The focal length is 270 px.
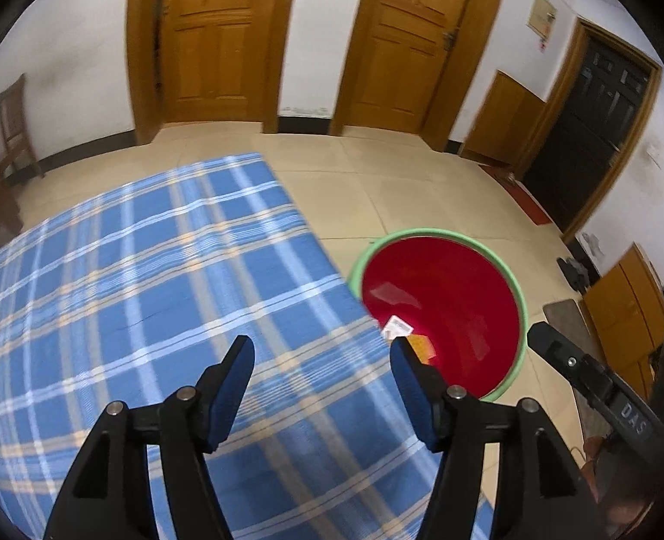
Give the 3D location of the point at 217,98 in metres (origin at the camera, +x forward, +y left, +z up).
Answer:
(1.451, 0.791, 1.206)

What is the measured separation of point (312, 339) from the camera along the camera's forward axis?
0.20m

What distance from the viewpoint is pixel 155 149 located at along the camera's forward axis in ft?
4.24

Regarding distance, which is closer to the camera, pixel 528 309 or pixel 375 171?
pixel 528 309

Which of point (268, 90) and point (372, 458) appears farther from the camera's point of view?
point (268, 90)

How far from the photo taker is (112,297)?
18.1 cm

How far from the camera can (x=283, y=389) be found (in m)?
0.17

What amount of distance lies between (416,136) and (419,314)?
2059 mm

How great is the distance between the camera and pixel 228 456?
0.440 feet

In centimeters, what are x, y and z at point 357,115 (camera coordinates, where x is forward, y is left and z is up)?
(179.8, -20.6, 118.4)

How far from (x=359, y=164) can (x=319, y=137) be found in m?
0.38

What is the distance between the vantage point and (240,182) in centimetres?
30.6

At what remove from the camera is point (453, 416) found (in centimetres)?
6.5

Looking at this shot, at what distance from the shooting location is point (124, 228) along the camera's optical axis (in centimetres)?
22.9

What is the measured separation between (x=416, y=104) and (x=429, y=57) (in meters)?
0.45

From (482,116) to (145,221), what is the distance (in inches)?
93.58

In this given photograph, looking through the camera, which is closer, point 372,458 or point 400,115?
point 372,458
